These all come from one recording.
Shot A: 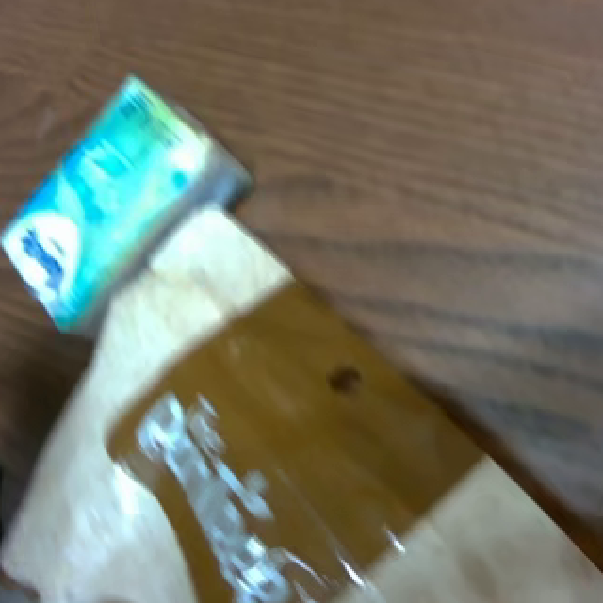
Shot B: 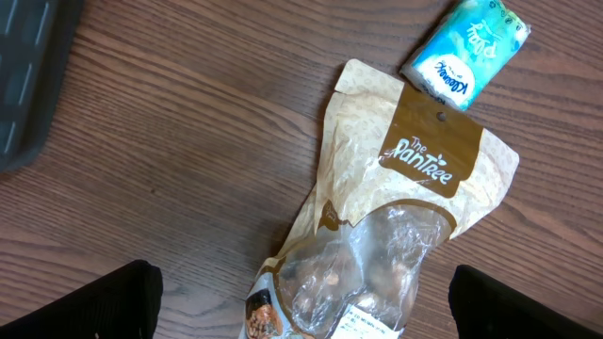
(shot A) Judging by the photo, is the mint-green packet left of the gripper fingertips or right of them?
left
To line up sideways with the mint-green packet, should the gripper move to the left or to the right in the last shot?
right
